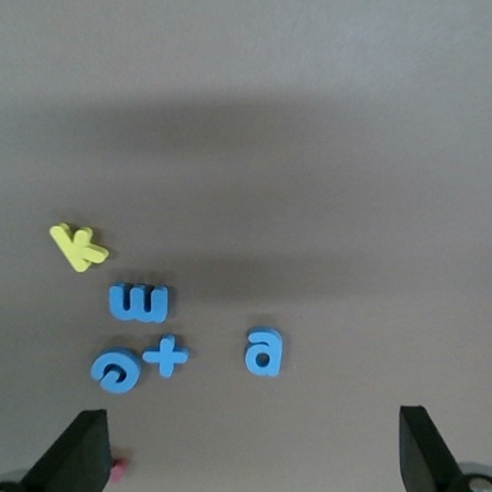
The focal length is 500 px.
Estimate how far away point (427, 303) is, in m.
0.32
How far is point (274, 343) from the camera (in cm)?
32.7
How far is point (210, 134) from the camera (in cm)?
29.2
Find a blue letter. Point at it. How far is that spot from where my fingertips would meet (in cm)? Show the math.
Where the fingertips would meet: at (253, 418), depth: about 16.4 cm
Blue letter: at (262, 358), depth: about 33.5 cm
Ahead = object depth - fingertip depth = 33.5 - 16.4 = 17.1 cm
Right of the fingertips: about -0.5 cm
Down from the fingertips: about 2.1 cm
Straight-line distance = sqrt(ahead^2 + right^2 + down^2) = sqrt(17.1^2 + (-0.5)^2 + 2.1^2) = 17.2 cm
